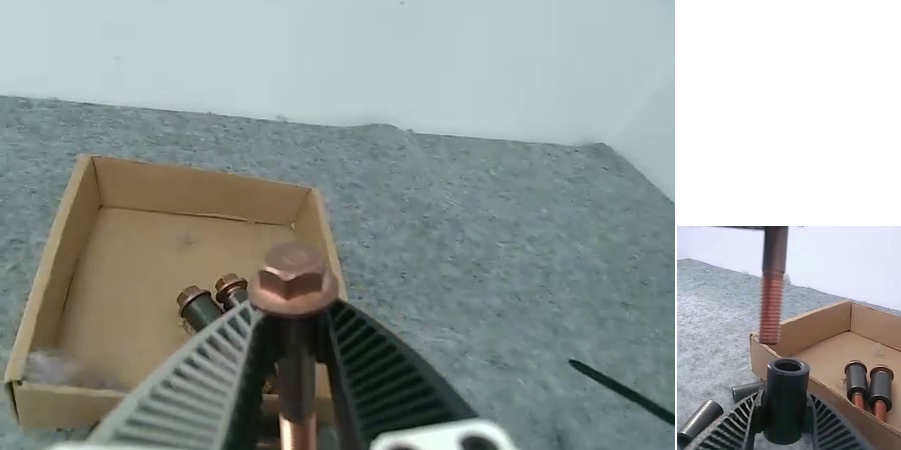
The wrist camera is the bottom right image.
Question: Looking at this photo, what's the depth of pixel [863, 375]?
Answer: 21.8 cm.

Question: Straight-line distance, pixel [846, 324] to pixel [826, 263]?
Answer: 17.7 cm.

Question: Please identify which of the black sleeve at pixel [787, 379] and pixel [900, 264] is nearest the camera.
Answer: The black sleeve at pixel [787, 379].

Question: Is distance camera to pixel [826, 263] smaller than 100 cm? True or false?
Answer: True.

Question: Tell me how far into the scene pixel [873, 270] sits, measured from the camera.
Answer: 41.8 cm.

Question: Pick the nearer of pixel [808, 397] and pixel [843, 446].
Answer: Pixel [843, 446].

Question: how far away is pixel [846, 324] from the camera in this shot
Answer: 31.8 cm.

